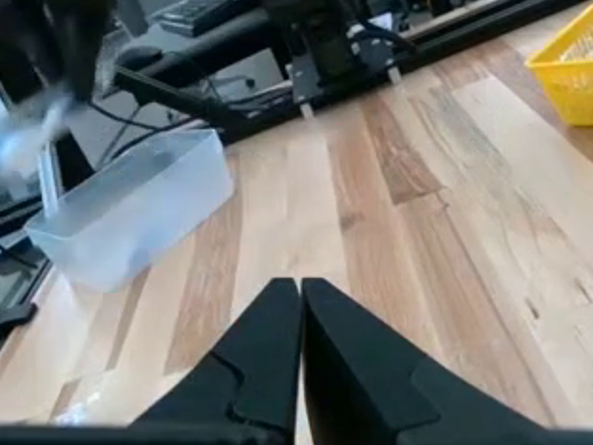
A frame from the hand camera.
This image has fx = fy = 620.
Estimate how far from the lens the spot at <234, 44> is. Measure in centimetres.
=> 109.9 centimetres
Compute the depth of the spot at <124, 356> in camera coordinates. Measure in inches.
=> 17.3 inches
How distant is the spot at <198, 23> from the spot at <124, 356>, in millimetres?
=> 874 millimetres
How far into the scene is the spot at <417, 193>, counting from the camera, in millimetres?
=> 478 millimetres
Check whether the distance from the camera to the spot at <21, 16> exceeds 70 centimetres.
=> No
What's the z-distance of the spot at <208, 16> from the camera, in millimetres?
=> 1159 millimetres
